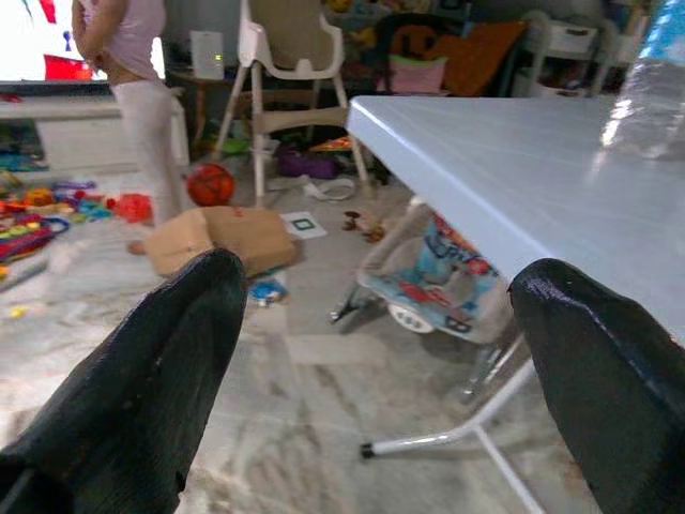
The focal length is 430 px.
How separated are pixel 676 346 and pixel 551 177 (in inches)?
14.66

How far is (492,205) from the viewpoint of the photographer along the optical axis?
34.0cm

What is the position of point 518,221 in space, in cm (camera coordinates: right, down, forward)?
(13.2, -2.2, 32.0)

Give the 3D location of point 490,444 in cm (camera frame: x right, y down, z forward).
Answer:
(28.4, 36.6, 81.6)

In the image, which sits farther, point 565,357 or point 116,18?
point 116,18

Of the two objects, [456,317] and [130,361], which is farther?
[456,317]

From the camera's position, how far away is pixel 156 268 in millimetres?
1381

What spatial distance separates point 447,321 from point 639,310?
3.285 ft

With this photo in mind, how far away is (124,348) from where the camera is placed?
6.2 cm

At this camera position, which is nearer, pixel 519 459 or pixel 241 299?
pixel 241 299

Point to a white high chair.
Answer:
(283,58)

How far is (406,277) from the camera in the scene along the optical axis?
1.258m

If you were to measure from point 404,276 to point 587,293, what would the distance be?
119.0 centimetres

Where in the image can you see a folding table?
[514,161]

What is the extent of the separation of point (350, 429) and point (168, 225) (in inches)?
32.57

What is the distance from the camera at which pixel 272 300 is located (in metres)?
1.336

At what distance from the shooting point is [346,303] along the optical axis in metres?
1.269

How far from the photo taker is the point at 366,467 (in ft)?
3.039

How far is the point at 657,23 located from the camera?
435mm

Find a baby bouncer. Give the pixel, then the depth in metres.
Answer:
(448, 284), 1.284 metres
